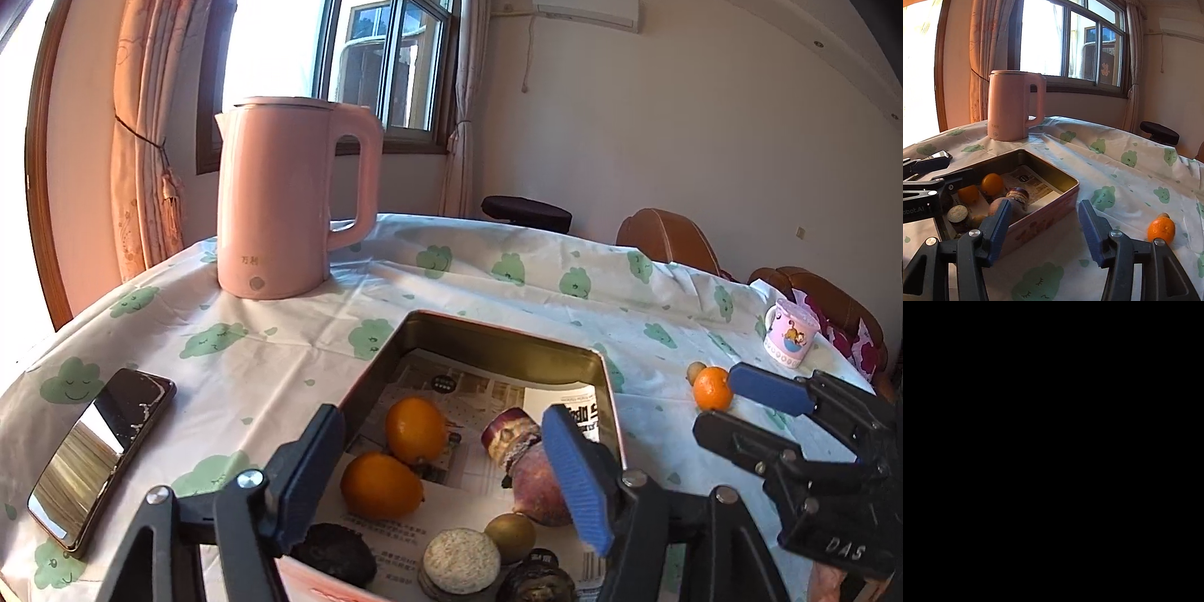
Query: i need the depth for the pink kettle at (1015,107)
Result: 16.9in.
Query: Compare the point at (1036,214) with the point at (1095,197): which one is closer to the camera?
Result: The point at (1036,214).
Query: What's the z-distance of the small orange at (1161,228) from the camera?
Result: 6.1in.
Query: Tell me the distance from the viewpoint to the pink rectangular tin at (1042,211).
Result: 6.6in.
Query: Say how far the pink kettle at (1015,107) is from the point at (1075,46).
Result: 58.0in.
